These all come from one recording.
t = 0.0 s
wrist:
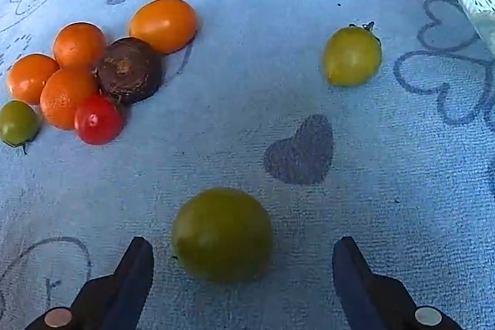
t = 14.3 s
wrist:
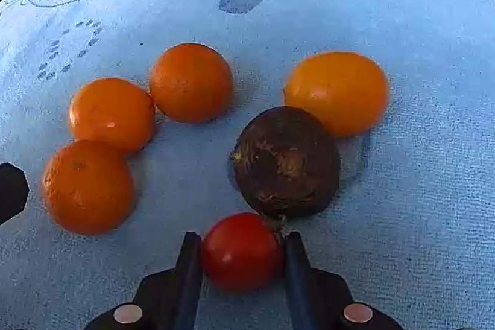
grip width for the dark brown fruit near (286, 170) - 3.9 centimeters
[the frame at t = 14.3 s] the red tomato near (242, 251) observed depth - 10.8 centimeters
